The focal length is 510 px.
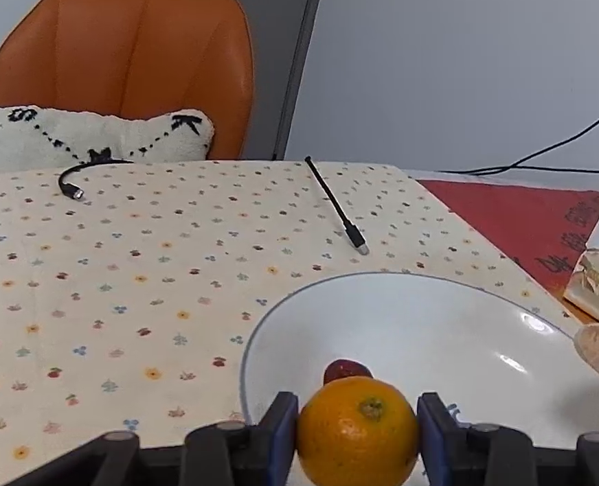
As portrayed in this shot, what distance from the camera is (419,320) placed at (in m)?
0.295

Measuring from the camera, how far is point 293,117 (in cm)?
189.0

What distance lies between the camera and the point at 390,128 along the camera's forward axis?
138.0 cm

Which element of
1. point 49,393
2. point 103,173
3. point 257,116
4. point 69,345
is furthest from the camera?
point 257,116

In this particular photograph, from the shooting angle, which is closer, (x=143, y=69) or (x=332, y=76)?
(x=143, y=69)

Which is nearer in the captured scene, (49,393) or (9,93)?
(49,393)

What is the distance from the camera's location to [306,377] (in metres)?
0.243

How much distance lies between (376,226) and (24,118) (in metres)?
0.600

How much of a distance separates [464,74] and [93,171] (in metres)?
0.944

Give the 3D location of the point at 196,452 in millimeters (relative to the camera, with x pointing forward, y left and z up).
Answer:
(90, 20, -39)

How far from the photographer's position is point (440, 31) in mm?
1179

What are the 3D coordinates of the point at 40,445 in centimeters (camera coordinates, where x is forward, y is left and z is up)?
(19.4, 11.8, -8.6)

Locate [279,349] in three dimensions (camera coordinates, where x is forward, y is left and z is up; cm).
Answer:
(23.8, 1.0, -5.0)

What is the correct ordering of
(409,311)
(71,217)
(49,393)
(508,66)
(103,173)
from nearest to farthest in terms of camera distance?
1. (49,393)
2. (409,311)
3. (71,217)
4. (103,173)
5. (508,66)

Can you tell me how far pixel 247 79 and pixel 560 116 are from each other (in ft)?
1.990

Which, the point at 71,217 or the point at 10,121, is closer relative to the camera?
the point at 71,217

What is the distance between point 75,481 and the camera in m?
0.082

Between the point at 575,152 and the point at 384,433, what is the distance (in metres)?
0.939

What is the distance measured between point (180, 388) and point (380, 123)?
1.279 meters

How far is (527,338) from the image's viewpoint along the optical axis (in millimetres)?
283

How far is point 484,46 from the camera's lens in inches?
41.72

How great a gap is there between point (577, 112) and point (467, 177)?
0.402m

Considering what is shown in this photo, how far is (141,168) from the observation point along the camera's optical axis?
1.559ft
